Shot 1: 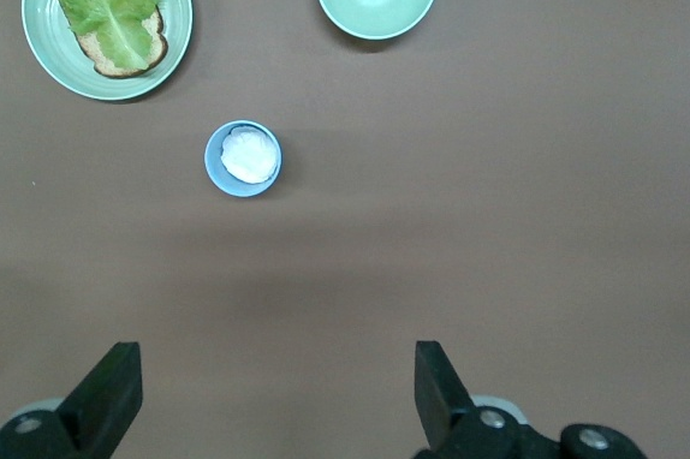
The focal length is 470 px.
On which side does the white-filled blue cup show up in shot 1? Left.
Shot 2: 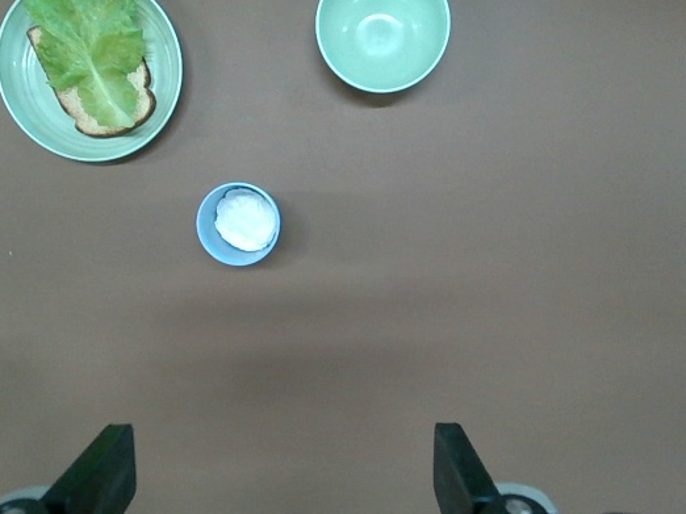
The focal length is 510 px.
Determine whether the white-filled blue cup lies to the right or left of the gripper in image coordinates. Left.
